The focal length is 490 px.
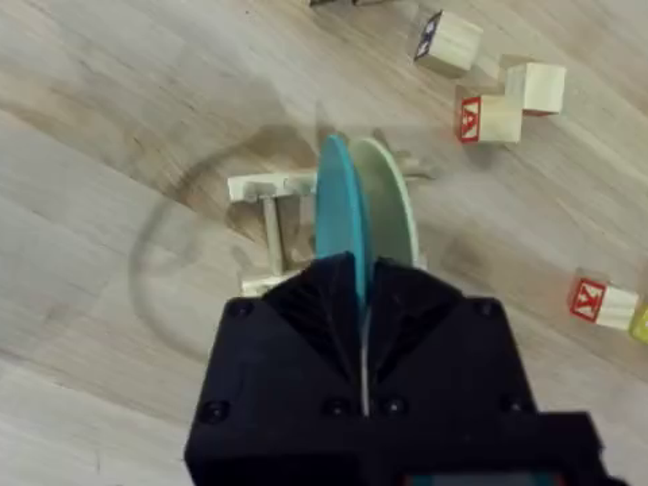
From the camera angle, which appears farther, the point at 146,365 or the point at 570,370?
the point at 570,370

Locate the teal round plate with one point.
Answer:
(336, 203)

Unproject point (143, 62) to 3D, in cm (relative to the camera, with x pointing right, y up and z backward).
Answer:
(-10.9, 10.9, -30.6)

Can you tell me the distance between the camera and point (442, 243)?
35.6 cm

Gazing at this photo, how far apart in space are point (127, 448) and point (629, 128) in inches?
17.06

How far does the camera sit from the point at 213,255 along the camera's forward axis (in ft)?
1.09

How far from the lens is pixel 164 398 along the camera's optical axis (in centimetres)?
34.2

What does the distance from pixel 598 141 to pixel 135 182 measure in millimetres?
333

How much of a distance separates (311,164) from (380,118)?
0.186ft

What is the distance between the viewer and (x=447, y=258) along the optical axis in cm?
35.9

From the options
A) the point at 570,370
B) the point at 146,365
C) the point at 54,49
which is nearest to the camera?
the point at 54,49

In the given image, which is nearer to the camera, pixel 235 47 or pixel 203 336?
pixel 235 47

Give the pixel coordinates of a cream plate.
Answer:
[386, 203]

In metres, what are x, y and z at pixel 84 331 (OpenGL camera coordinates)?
(-0.152, -0.056, -0.327)

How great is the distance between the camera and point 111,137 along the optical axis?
31.0 cm

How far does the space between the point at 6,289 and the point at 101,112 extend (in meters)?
0.12

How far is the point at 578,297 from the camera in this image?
375 millimetres

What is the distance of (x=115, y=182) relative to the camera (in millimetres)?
315

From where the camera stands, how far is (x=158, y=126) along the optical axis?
313 mm
